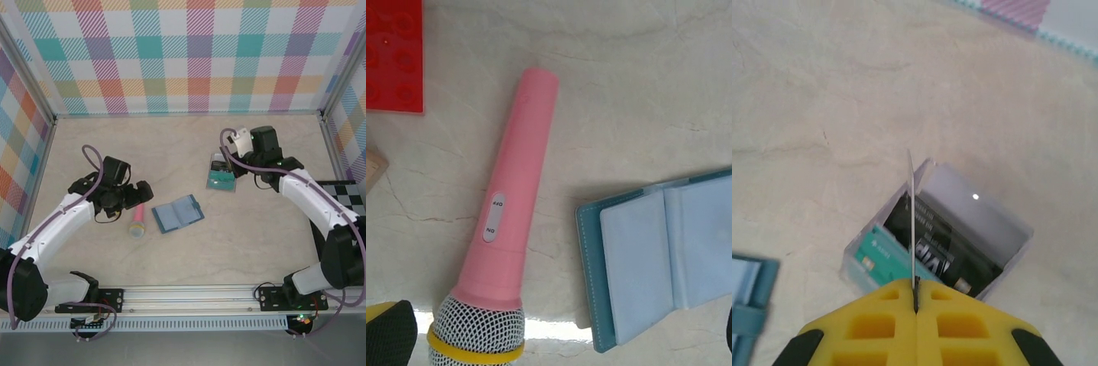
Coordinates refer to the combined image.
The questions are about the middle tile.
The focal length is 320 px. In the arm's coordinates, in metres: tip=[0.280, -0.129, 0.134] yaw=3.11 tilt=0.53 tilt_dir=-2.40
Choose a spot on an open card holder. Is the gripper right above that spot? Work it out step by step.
Open card holder: pixel (668, 254)
Where the gripper would land: (509, 250)
Offset right in the picture ≈ 0.122 m
Offset up in the picture ≈ -0.020 m
Picture right, in the arm's axes = (cos(yaw), sin(yaw)) = (cos(3.11), sin(3.11)) = (-1.000, 0.032)
Picture up, in the arm's axes = (-sin(yaw), cos(yaw)) = (-0.032, -1.000)
Move = offset right × picture right + offset up × picture up = 0.122 × (-1.000, 0.032) + (-0.020) × (-0.032, -1.000) = (-0.121, 0.024) m
Target = tip + move = (0.280, -0.129) + (-0.121, 0.024) = (0.159, -0.105) m
Length of the move = √((-0.121)² + 0.024²) = 0.123 m
Lined up (within 0.02 m)? 0.123 ≥ 0.02, so no
